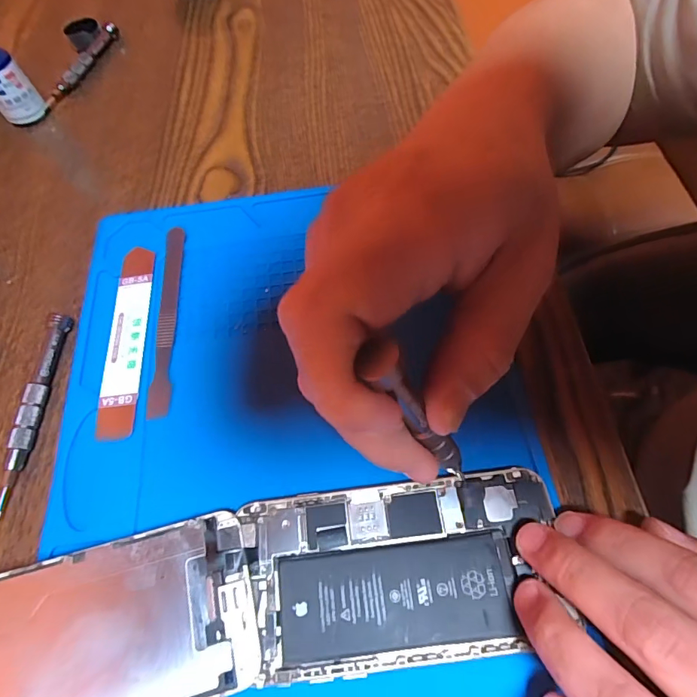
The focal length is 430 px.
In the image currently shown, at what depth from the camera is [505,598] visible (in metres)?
0.168

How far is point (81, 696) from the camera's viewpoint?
0.512ft

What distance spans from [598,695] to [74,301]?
11.69 inches

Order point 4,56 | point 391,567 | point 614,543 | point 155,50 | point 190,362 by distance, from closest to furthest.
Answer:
1. point 614,543
2. point 391,567
3. point 190,362
4. point 4,56
5. point 155,50

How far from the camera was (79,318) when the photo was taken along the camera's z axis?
0.810ft

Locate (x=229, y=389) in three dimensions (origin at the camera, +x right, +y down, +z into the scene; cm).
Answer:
(-6.0, 2.1, 21.5)

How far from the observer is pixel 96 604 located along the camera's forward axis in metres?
0.169

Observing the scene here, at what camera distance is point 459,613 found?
0.167m

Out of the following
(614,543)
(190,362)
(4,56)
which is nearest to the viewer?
(614,543)

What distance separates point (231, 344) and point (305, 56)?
0.261 meters

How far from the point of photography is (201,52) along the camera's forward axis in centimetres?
34.8

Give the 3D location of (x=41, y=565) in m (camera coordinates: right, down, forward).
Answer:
(-0.126, 0.089, 0.175)

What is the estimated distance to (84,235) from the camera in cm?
27.3

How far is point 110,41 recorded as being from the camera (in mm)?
365

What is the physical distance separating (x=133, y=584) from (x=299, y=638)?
70 millimetres

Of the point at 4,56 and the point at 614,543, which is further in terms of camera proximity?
the point at 4,56

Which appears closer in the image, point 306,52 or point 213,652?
point 213,652

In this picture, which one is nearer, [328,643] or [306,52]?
[328,643]

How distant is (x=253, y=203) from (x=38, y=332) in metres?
0.146

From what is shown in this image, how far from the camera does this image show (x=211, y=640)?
16.3cm

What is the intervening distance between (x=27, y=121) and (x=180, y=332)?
240 millimetres

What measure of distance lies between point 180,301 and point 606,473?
9.20 inches

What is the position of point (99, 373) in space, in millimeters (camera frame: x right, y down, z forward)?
(-132, 13, 227)
